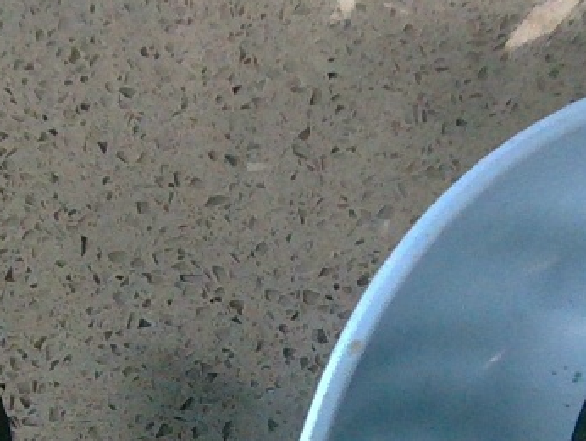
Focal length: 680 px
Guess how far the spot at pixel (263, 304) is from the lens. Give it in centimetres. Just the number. 13.2
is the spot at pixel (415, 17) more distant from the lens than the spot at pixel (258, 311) Yep.
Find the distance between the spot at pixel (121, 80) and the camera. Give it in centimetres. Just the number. 14.3
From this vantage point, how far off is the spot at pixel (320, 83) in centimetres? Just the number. 14.8
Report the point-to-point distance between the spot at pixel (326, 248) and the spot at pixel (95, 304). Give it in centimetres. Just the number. 4.7
